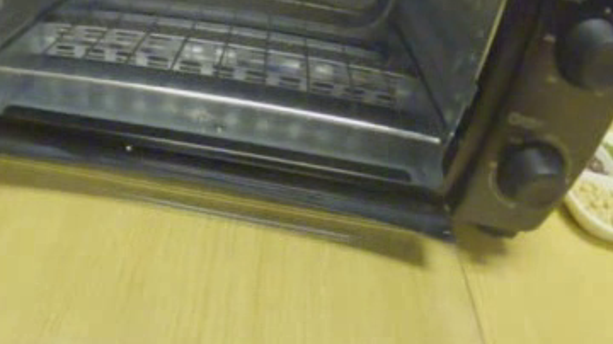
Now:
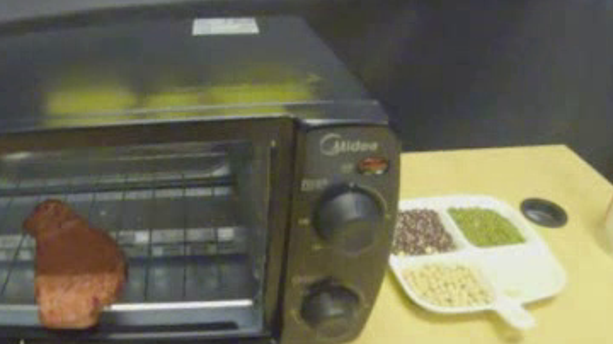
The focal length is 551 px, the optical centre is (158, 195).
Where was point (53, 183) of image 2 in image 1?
[179, 8]
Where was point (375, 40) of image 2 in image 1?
out of view
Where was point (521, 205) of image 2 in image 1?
out of view
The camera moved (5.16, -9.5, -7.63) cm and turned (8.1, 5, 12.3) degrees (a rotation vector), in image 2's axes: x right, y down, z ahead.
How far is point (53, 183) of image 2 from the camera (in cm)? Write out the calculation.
Match in image 1: (179, 8)
Lens distortion: too large to triangulate
Depth by eye ≈ 49.9 cm
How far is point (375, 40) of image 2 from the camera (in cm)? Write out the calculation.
Match in image 1: out of view, so can't triangulate
Depth by eye ≈ 63.0 cm
